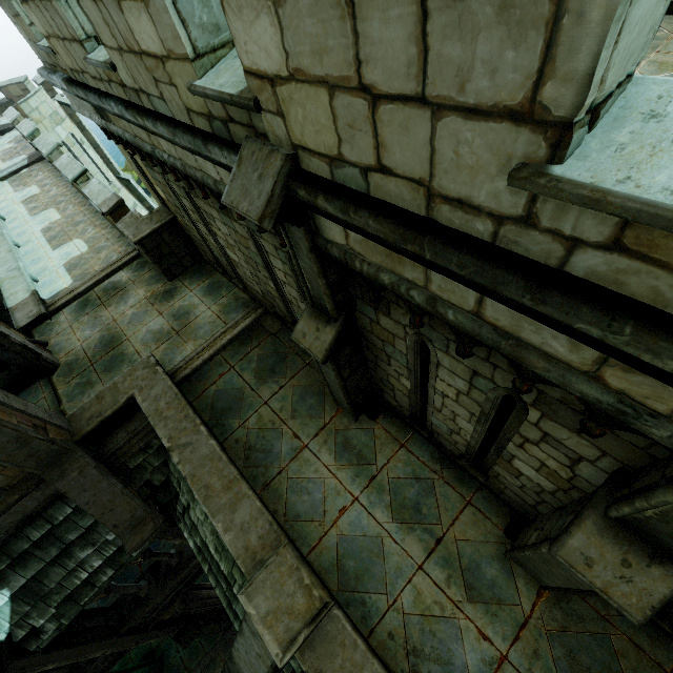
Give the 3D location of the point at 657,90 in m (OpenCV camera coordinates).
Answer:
(1.24, -0.95, 1.30)

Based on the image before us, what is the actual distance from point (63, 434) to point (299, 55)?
7.62m

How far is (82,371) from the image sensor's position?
8336 mm

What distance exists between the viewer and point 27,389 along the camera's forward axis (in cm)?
837

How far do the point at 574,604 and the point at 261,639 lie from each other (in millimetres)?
4088

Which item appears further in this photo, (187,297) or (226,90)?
(187,297)

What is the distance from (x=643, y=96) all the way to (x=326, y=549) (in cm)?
594

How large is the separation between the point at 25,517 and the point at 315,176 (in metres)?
8.62

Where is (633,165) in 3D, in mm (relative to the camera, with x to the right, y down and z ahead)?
(1059, -609, 1199)

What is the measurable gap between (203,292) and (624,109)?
9136 mm

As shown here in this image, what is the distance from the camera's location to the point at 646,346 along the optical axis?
136 centimetres

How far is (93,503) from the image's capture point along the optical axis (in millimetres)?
6441

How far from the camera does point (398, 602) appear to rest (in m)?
4.71

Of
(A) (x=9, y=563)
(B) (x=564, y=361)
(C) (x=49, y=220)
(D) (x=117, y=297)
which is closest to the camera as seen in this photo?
(B) (x=564, y=361)

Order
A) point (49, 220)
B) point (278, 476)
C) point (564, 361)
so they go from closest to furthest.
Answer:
point (564, 361)
point (278, 476)
point (49, 220)

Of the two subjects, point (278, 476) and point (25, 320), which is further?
point (25, 320)

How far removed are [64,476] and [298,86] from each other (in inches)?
301

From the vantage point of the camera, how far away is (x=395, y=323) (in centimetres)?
370

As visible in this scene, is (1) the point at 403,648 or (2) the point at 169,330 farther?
(2) the point at 169,330

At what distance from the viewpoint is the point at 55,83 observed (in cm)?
655

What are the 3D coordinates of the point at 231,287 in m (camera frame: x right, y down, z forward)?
(-2.81, -1.31, 9.02)

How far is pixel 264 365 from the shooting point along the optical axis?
7.46 meters

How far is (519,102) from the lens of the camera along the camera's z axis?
4.04 ft
